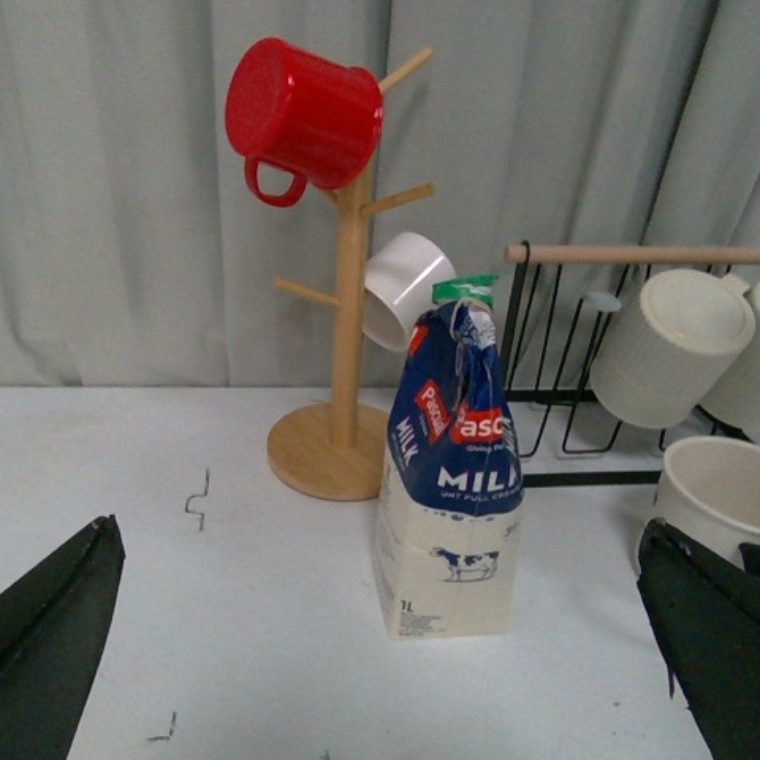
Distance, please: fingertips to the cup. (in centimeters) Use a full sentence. The straight-line distance between the gripper tips and the cup is 43.1 cm.
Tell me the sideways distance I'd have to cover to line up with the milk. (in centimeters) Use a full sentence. The side-to-side move that centers the gripper on the milk is 6.1 cm right.
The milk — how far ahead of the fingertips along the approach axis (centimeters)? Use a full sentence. The forward offset of the milk from the gripper's fingertips along the gripper's axis is 17.3 cm.
